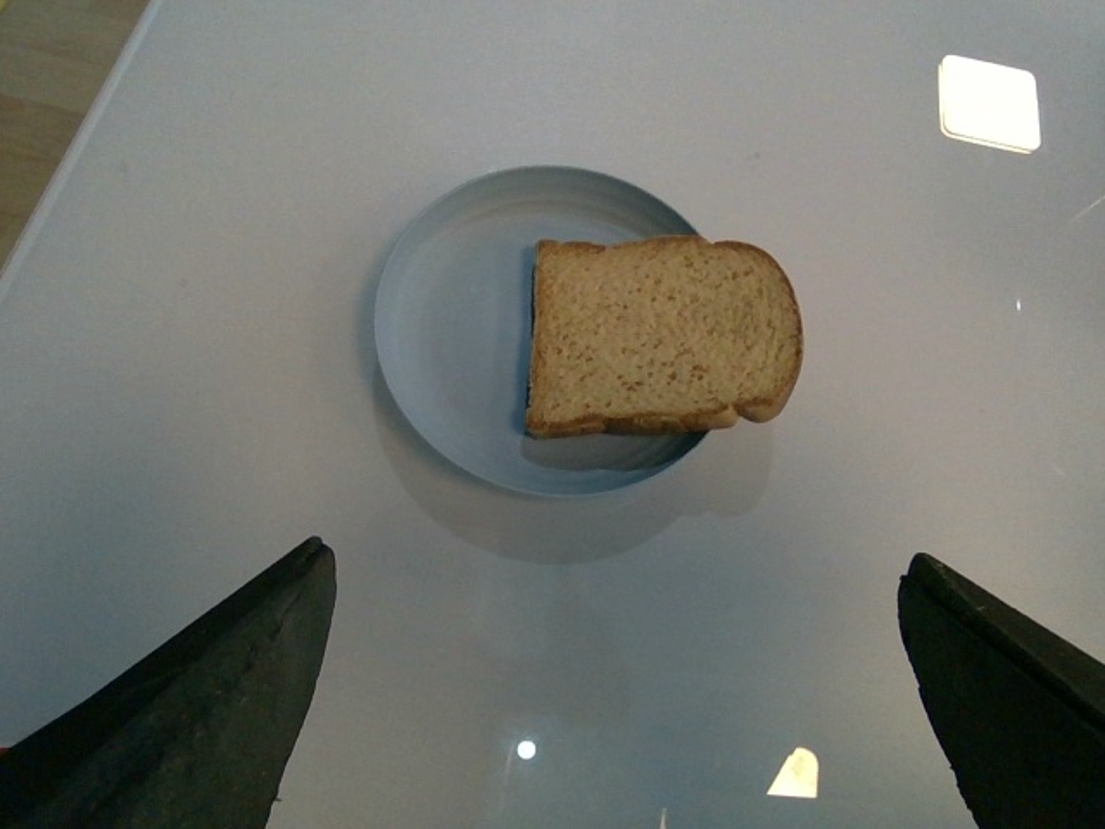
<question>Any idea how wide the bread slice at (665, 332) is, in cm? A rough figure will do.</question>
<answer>14 cm</answer>
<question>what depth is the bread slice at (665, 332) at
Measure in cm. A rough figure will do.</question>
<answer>36 cm</answer>
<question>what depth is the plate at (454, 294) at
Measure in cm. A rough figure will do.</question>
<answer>39 cm</answer>
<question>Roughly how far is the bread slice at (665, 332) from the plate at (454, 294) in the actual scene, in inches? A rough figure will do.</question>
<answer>5 in</answer>
